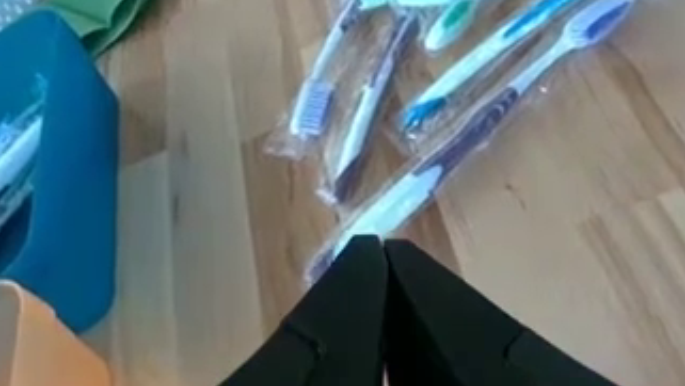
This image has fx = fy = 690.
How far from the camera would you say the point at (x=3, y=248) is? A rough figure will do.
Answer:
39 centimeters
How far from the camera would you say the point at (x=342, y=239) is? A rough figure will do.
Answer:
31 centimeters
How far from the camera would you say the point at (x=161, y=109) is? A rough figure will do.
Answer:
41 centimeters
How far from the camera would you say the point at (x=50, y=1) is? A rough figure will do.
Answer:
51 centimeters
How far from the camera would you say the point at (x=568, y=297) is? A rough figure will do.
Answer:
26 centimeters
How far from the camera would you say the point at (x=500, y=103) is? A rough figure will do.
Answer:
31 centimeters
